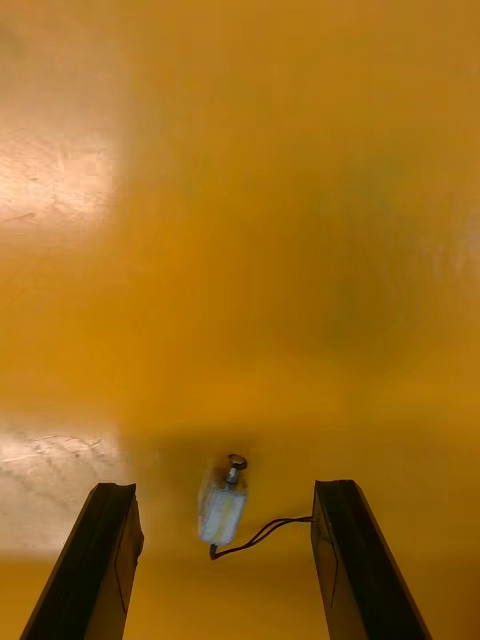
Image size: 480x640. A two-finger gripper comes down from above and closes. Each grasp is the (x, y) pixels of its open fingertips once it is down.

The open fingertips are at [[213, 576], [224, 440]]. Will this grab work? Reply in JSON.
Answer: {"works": false, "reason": "slips"}

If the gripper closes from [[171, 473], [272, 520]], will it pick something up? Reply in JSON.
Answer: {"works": true}

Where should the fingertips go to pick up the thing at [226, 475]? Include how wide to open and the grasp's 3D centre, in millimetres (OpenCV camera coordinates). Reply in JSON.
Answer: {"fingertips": [[169, 494], [270, 509]], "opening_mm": 34, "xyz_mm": [-3, 64, 129]}

